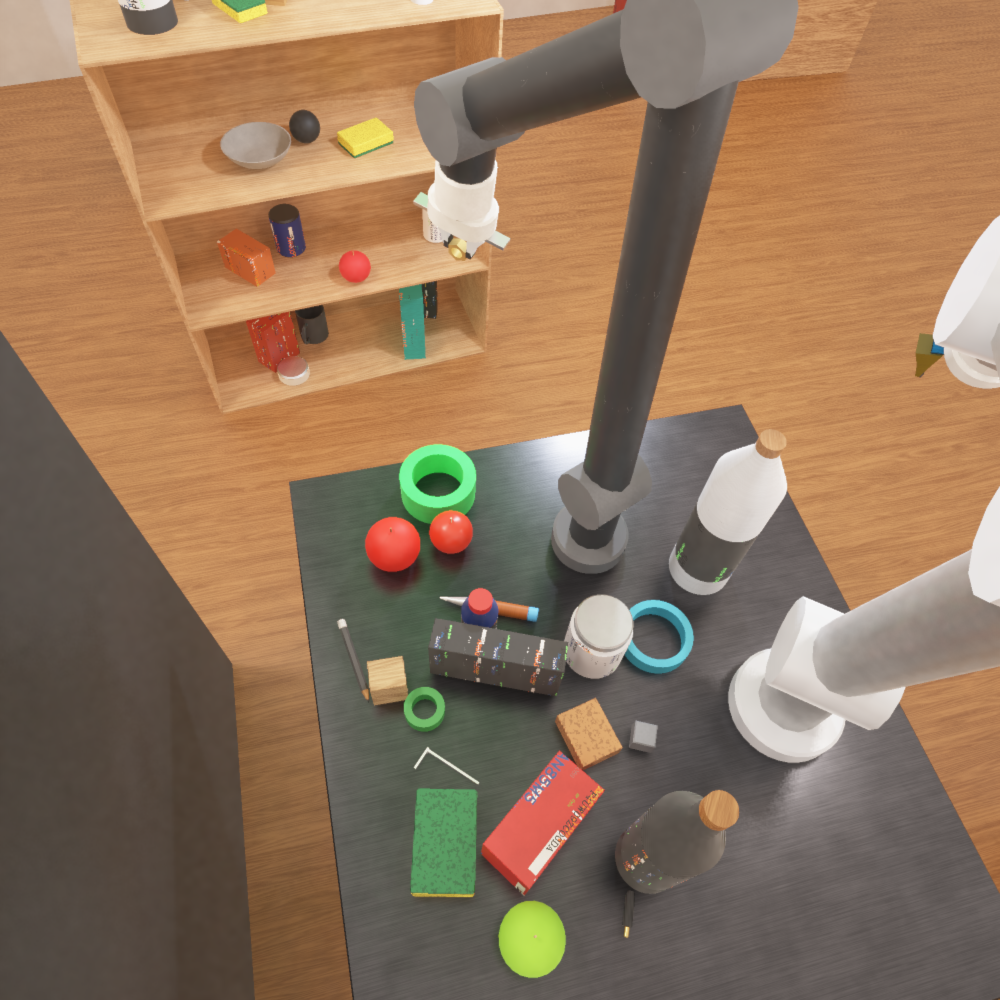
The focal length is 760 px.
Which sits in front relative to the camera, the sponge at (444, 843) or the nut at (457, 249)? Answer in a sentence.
Looking at the sponge at (444, 843) and the nut at (457, 249), what sits nearer the lens is the sponge.
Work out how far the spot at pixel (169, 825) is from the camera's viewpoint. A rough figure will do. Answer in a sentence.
The spot at pixel (169, 825) is at a depth of 43 in.
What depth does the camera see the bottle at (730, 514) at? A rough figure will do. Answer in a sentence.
From where the picture was taken, the bottle at (730, 514) is about 36 in away.
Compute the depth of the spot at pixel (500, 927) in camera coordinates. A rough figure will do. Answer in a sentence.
The distance from the camera to the spot at pixel (500, 927) is 33 in.
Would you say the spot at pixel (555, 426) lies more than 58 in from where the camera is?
Yes.
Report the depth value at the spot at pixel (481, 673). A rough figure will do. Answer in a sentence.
The z-distance from the camera to the spot at pixel (481, 673) is 39 in.
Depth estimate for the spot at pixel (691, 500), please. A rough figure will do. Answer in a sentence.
The distance from the camera to the spot at pixel (691, 500) is 46 in.
